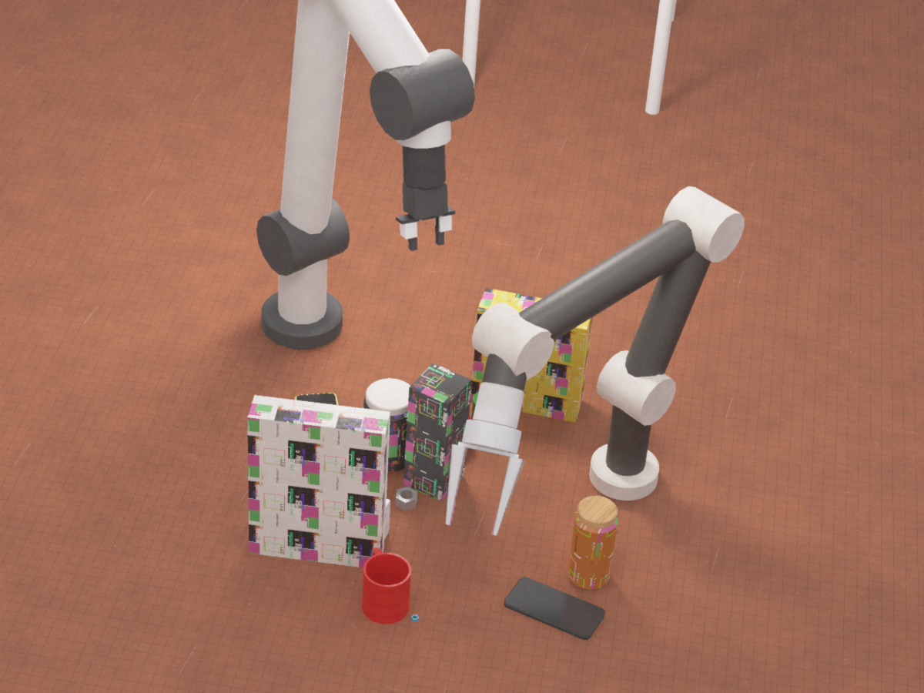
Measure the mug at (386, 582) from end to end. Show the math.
Real size: about 10.4 cm
Edges: (384, 624), (388, 553)
Apparent size = sqrt((388 - 384)^2 + (624 - 553)^2) = 71 px
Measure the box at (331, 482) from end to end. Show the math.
Real size: about 20.6 cm
Edges: (248, 478), (386, 485)
Apparent size = sqrt((386 - 248)^2 + (485 - 478)^2) = 138 px
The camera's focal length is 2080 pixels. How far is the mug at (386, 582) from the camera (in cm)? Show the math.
Distance from the camera = focal length * real size / apparent size = 2080 * 10.4 / 71 = 304.7 cm
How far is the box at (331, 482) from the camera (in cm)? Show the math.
Distance from the camera = focal length * real size / apparent size = 2080 * 20.6 / 138 = 310.5 cm
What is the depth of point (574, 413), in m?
3.430
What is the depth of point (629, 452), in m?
3.262
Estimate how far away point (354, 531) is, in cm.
310.4
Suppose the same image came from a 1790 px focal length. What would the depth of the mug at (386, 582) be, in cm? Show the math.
Distance from the camera = focal length * real size / apparent size = 1790 * 10.4 / 71 = 262.2 cm
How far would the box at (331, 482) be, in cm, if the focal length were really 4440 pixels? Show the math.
Distance from the camera = focal length * real size / apparent size = 4440 * 20.6 / 138 = 662.8 cm
